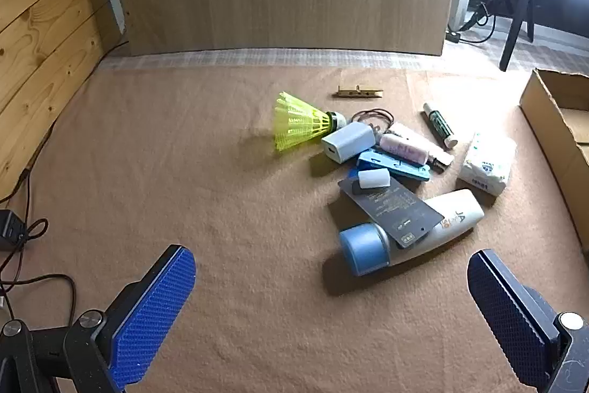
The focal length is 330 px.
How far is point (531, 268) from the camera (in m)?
0.273
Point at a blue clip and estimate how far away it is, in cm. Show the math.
Position in the image: (392, 167)
Edge pixels: (356, 158), (431, 172)
Size in the image = √((431 - 356)² + (172 - 158)²) = 76 px
True size ≈ 8.3 cm
Depth = focal length · true size / size in the image = 330 · 8.3 / 76 = 36.0 cm
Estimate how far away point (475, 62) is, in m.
0.513
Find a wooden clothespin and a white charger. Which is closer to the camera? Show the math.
Wooden clothespin: pixel (357, 93), depth ≈ 42.7 cm
White charger: pixel (349, 142), depth ≈ 34.0 cm
Depths: 34.0 < 42.7
Closer to the camera: white charger
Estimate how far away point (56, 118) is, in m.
0.391
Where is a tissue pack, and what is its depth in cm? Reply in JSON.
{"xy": [486, 163], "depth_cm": 32.8}
